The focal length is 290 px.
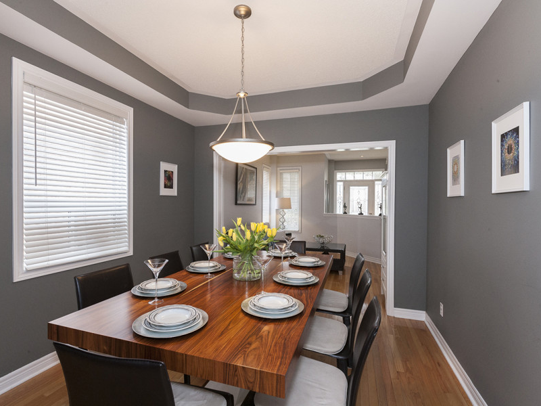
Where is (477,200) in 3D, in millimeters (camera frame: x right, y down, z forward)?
(1386, -16, 1992)

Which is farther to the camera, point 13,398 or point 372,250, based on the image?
point 372,250

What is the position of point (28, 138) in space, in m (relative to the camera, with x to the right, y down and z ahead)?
(-1.78, -0.47, 2.01)

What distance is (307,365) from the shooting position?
146cm

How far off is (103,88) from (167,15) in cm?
110

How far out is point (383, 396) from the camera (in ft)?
6.55

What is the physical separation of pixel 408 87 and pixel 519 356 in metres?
2.31

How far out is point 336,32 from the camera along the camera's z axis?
225cm

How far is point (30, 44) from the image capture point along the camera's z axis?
6.48 feet

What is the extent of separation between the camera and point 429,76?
2582mm

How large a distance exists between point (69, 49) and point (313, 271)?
2.47 meters

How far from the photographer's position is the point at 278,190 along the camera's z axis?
24.4 ft

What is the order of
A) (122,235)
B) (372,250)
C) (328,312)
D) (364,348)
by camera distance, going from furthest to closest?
(372,250) > (122,235) > (328,312) > (364,348)

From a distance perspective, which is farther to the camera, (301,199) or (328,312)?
(301,199)

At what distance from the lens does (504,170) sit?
1.61 metres

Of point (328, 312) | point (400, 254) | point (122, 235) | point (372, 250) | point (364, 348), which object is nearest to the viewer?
point (364, 348)

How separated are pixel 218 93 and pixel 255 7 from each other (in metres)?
1.63

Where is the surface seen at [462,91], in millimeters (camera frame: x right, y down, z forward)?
(1458, -849, 2253)

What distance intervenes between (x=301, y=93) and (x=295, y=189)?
409 centimetres

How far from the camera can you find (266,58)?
2.64 m

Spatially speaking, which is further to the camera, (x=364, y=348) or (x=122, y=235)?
(x=122, y=235)

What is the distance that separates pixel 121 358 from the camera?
2.56 ft

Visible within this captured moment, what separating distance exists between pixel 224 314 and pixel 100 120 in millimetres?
2305
